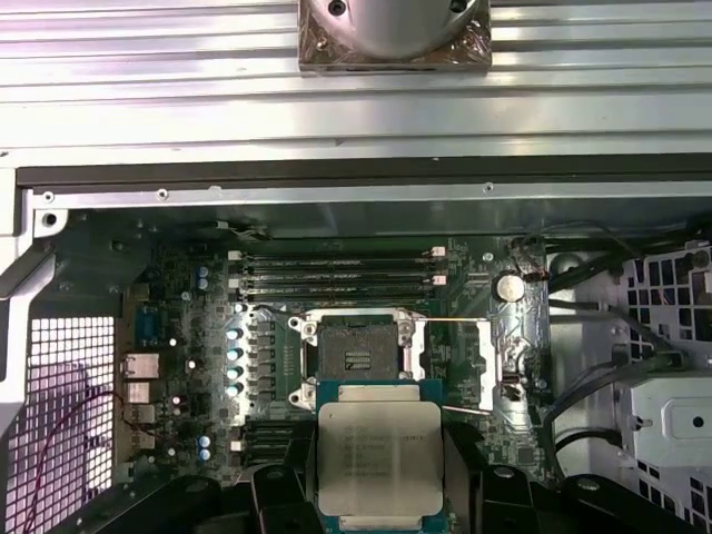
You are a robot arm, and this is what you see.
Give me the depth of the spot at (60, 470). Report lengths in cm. Estimated at 24.2cm.
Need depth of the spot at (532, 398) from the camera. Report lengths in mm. Roughly 324mm.
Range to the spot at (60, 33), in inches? It's 14.8in away.
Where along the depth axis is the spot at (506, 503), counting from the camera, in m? 0.098m from the camera.
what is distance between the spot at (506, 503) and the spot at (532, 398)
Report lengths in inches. Best guess: 9.8in.
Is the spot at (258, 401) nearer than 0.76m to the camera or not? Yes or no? yes
